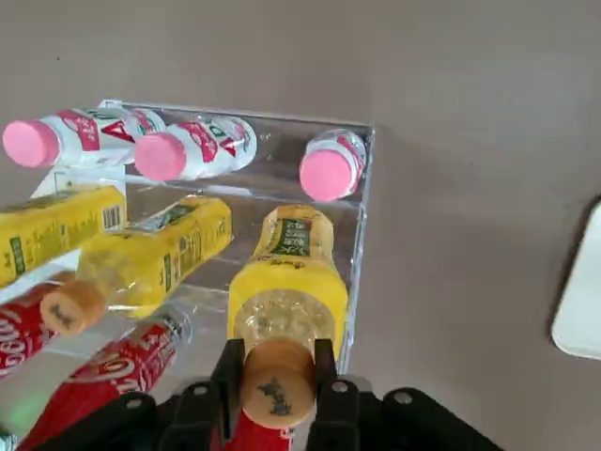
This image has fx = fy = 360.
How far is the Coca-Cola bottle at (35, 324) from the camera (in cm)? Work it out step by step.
Real size ≈ 4.2 cm
Edge pixels: (14, 299), (48, 340)
Apparent size = √((48 − 14)² + (340 − 299)²) = 53 px
Depth = focal length × real size ÷ apparent size = 360 × 4.2 ÷ 53 = 28.5 cm
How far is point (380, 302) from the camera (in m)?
0.51
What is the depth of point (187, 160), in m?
0.31
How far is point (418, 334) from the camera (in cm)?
51.8
